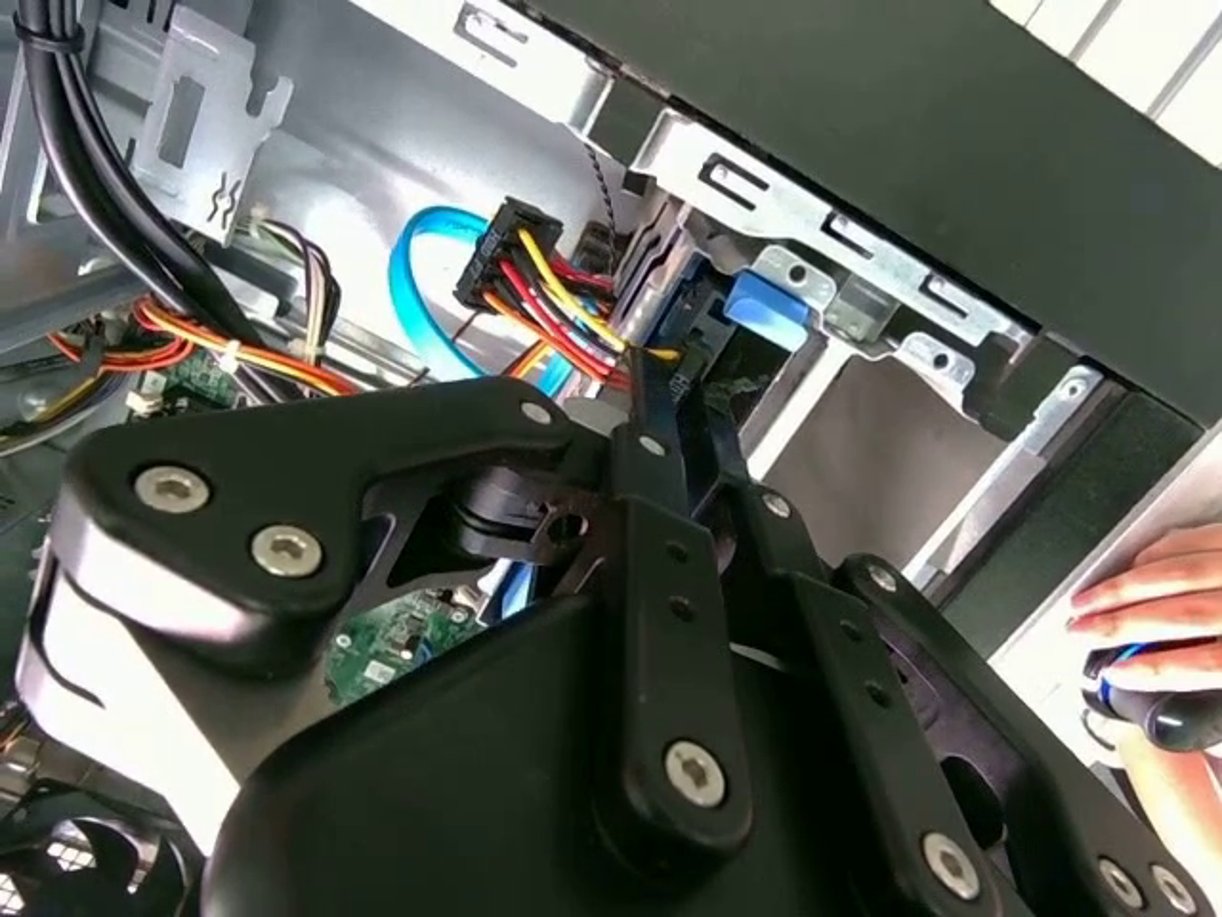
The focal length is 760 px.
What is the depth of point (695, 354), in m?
0.162
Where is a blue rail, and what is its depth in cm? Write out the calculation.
Position in the image: (772, 304)
Endpoints: (729, 290), (808, 332)
Size in pixels = √((808 − 729)² + (332 − 290)²) = 89 px
Actual size ≈ 1.8 cm
Distance = focal length × actual size / size in pixels = 760 × 1.8 / 89 = 15.4 cm
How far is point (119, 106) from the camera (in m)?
0.270
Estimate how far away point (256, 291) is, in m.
0.301
